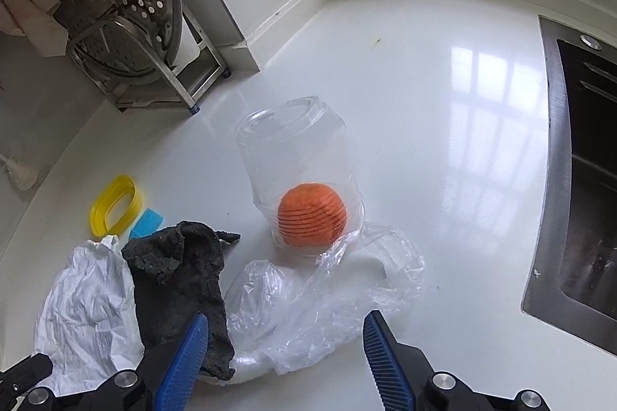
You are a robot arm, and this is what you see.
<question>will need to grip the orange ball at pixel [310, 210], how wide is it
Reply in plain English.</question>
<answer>The orange ball at pixel [310, 210] is roughly 4.4 cm across.</answer>
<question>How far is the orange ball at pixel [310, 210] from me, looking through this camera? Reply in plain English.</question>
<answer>Measured from the camera, the orange ball at pixel [310, 210] is 19.1 cm away.</answer>
